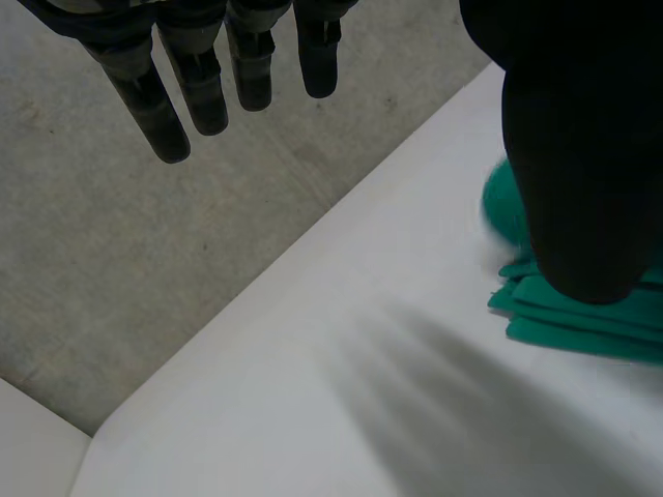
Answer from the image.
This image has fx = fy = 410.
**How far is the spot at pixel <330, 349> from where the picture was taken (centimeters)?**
38.1 cm from the camera.

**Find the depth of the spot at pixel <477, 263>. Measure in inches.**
Approximately 13.2 in.

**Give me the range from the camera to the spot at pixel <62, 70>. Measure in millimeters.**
I'd say 582 mm.

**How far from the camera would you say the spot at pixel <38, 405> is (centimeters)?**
It's roughly 64.2 cm from the lens.

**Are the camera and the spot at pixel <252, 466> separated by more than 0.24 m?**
Yes.

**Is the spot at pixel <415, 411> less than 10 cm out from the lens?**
No.

